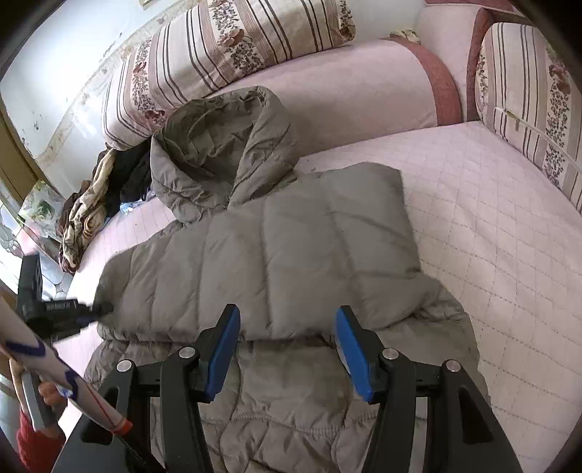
Q1. Please determine whether the point at (415,216) is closer to the camera than the point at (329,393). (Y/N)
A1. N

Q2. I need the actual distance from the point at (415,216) to the point at (329,393), not the on-screen one. A rough figure will do.
A2. approx. 24 centimeters

Q3. Please determine whether the point at (222,151) is closer to the camera than the point at (130,318). (Y/N)
A3. N

Q4. Please determine how far apart the point at (323,380) and the point at (473,233) are. A rough figure will do.
A4. approx. 25 centimeters

Q5. From the camera, how far is the point at (323,380)? A rough figure will do.
A5. approx. 15 centimeters

